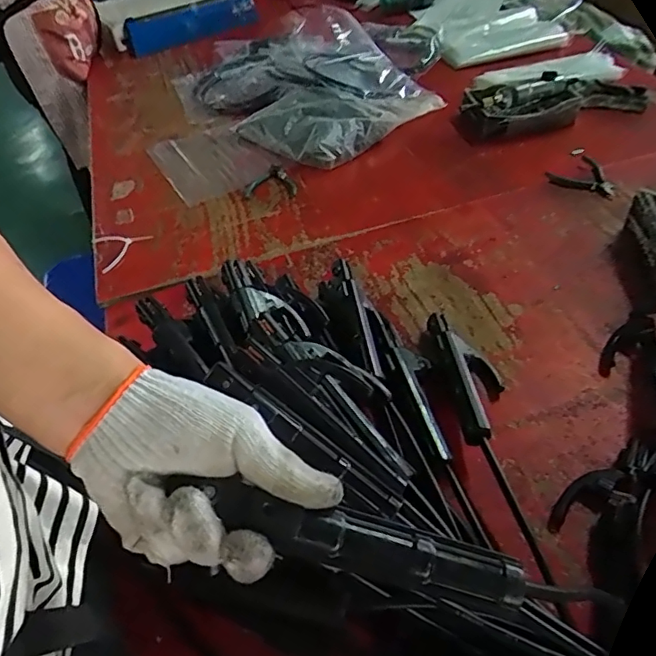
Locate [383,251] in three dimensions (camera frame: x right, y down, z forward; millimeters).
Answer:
(88, -123, 839)

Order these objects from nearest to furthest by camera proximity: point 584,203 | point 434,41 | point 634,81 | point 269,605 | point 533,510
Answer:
point 269,605, point 533,510, point 584,203, point 634,81, point 434,41

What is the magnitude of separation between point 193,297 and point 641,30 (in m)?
1.28

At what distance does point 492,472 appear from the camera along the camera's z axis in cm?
53.1

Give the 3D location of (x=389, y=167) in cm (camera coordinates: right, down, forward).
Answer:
(11.9, -30.9, 101.1)

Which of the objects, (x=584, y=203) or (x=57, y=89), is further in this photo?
(x=57, y=89)

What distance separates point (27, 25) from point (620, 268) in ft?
4.64

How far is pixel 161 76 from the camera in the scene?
139.8 centimetres

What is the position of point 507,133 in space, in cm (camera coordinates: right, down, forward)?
(36.6, -39.9, 107.5)

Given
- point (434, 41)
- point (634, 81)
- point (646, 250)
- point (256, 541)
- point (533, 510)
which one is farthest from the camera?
point (434, 41)

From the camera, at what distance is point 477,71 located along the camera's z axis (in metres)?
1.30

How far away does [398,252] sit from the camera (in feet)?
2.74

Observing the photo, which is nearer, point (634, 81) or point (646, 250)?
point (646, 250)

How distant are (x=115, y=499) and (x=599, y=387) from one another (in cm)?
54.8

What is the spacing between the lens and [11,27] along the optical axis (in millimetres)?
1298

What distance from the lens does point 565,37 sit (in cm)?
125.5

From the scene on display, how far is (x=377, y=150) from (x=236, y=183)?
28.2cm

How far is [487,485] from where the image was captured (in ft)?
1.76

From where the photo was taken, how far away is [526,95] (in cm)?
104.1

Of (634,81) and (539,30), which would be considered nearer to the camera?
(634,81)

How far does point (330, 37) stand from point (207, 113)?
35.0cm

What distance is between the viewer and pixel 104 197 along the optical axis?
1.03m

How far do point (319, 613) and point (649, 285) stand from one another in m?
0.57
